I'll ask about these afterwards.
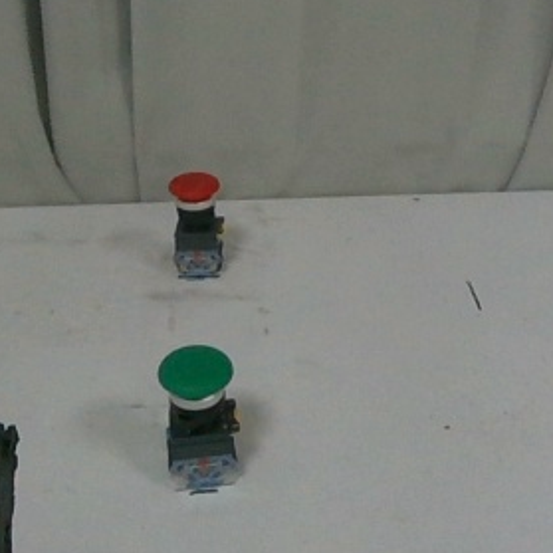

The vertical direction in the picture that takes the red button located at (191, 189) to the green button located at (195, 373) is down.
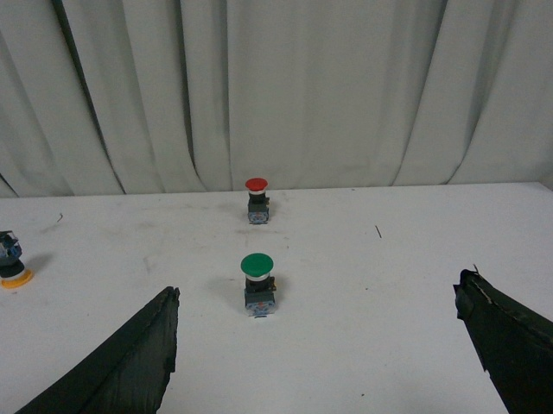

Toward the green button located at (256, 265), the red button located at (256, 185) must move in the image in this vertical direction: down.
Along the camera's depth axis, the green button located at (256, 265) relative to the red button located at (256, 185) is closer.
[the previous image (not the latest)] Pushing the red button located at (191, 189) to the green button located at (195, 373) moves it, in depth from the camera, closer
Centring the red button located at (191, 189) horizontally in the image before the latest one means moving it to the right.
